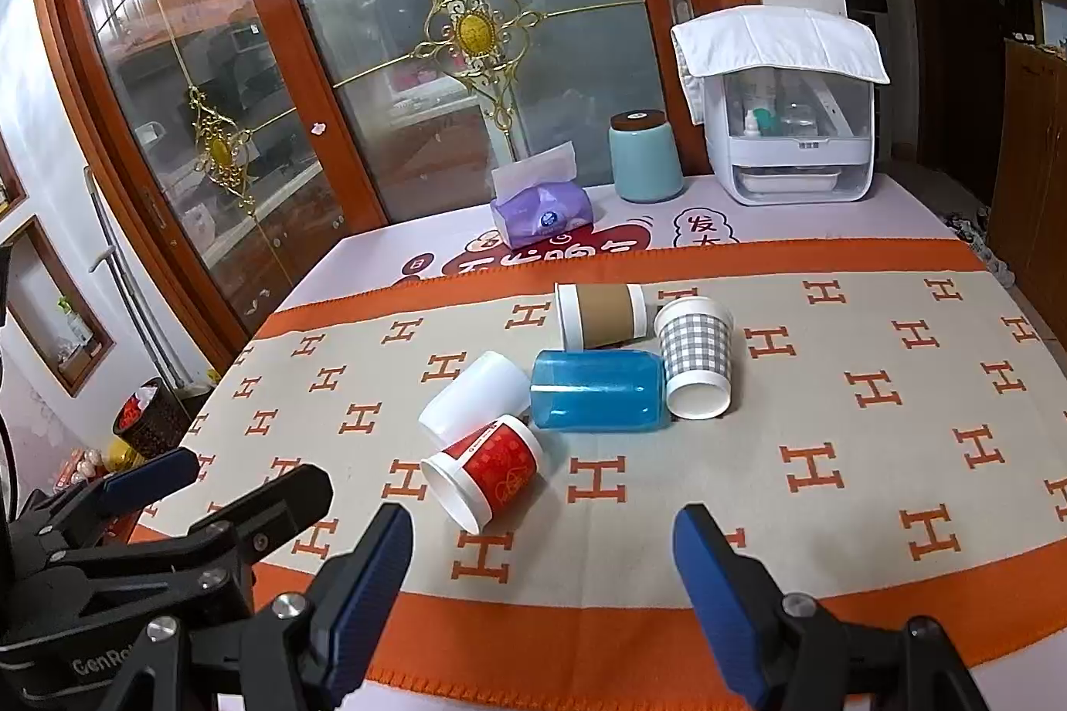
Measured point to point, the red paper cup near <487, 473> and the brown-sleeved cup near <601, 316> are 19.1 centimeters apart.
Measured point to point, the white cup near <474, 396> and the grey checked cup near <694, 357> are 18.4 centimeters apart.
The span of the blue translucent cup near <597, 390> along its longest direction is 10.8 centimeters.
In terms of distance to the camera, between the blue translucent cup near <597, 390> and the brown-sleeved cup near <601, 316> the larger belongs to the brown-sleeved cup.
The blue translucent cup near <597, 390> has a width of 6.8 centimeters.
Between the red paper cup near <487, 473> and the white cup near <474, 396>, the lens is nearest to the red paper cup.
